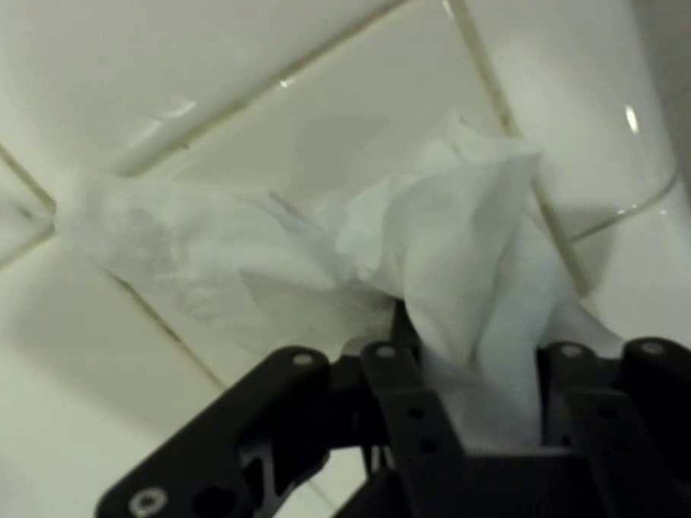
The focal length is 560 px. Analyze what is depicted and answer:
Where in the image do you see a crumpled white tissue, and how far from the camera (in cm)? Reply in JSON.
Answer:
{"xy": [450, 241], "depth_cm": 15.0}

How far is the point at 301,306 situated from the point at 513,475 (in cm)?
8.1

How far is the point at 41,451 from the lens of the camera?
17.4cm

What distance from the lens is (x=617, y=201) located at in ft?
0.539

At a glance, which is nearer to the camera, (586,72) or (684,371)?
(684,371)

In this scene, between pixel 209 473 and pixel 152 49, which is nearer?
pixel 209 473

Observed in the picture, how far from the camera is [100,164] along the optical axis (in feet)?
0.452

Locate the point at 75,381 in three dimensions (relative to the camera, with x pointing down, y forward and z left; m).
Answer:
(0.037, 0.165, 0.081)

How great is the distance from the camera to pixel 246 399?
10.8cm

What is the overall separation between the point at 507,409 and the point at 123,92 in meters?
0.112

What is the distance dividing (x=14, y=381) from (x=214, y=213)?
0.082 m

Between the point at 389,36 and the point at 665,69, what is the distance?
117.6cm

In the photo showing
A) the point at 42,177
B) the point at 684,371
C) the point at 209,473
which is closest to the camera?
the point at 209,473

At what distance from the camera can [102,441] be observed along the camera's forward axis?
176 millimetres

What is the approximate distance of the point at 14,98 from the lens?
128mm

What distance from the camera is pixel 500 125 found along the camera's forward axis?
0.149 metres

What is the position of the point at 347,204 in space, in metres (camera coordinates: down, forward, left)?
(-0.015, 0.150, 0.000)

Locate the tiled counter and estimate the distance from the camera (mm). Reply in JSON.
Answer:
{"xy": [93, 340], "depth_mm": 159}

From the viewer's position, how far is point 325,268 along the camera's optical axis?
0.498 ft
